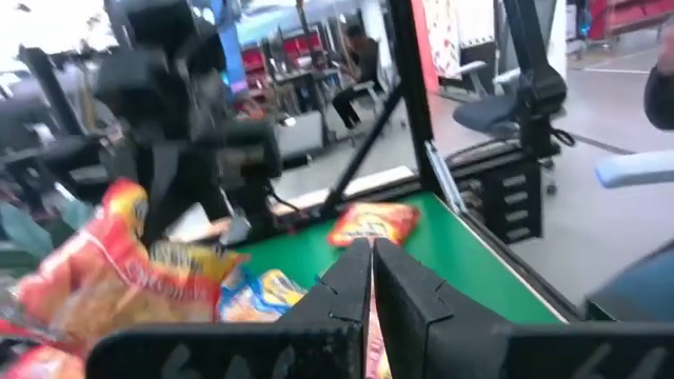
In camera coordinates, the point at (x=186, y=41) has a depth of 29.1 cm.
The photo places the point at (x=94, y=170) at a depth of 28.0 cm.
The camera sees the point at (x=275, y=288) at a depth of 49.3 cm.
